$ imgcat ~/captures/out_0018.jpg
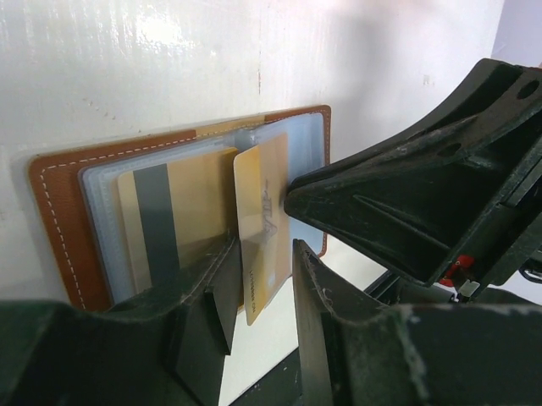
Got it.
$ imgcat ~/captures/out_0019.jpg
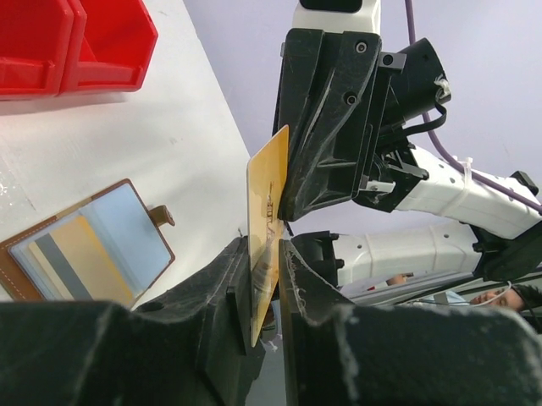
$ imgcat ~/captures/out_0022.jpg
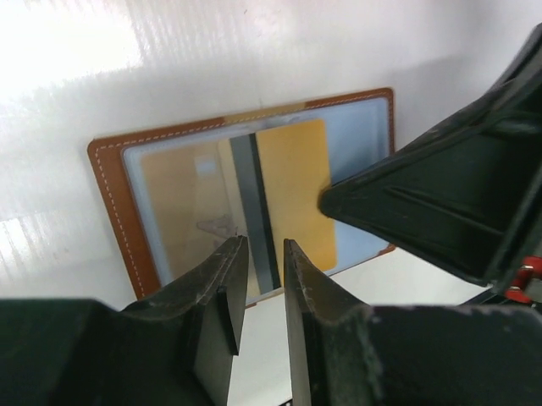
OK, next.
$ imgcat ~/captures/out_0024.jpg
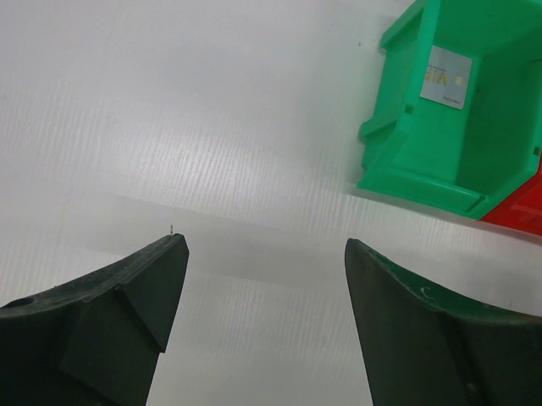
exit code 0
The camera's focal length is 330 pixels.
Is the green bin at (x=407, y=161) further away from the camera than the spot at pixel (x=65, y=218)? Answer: yep
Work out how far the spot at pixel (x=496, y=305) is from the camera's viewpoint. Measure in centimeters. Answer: 33.4
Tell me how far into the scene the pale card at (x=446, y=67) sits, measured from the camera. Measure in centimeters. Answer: 32.5
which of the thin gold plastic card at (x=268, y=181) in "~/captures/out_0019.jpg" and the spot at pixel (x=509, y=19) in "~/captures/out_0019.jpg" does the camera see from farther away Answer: spot at pixel (x=509, y=19) in "~/captures/out_0019.jpg"
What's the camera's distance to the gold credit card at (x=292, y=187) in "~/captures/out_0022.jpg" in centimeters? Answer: 16.8
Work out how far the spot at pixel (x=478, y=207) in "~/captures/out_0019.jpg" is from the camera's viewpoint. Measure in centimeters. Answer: 35.8
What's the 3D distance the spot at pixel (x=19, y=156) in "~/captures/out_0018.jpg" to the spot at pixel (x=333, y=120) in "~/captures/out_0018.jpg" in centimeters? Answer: 16.4
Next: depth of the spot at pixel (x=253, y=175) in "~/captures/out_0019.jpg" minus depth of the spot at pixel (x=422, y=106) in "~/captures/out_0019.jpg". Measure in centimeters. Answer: -13.5
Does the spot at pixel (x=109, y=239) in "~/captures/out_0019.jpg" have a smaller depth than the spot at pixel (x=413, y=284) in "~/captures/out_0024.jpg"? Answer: nope
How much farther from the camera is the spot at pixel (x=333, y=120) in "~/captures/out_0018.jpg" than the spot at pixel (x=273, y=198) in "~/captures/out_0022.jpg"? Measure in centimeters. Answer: 4.4
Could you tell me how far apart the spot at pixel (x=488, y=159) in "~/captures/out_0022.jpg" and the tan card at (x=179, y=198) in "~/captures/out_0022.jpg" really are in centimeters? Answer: 12.9
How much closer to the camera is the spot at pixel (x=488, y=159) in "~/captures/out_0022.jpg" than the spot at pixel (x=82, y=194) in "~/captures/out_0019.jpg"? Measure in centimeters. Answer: 16.4
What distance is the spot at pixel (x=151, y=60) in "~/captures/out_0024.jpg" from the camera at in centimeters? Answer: 28.3
